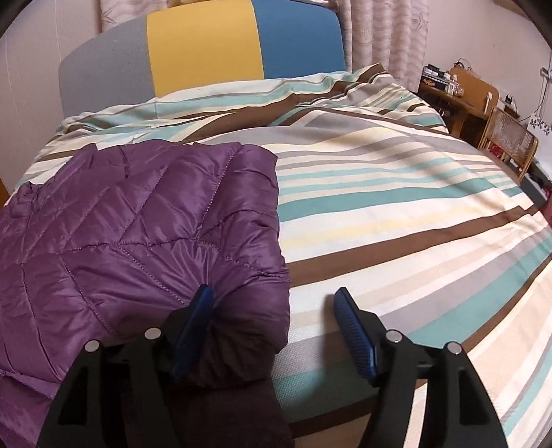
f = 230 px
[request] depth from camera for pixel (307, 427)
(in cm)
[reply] About 6.9 cm from the camera.
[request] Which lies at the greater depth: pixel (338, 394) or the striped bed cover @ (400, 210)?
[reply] Probably the striped bed cover @ (400, 210).
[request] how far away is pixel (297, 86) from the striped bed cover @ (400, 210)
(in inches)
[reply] Estimated: 26.4 in.
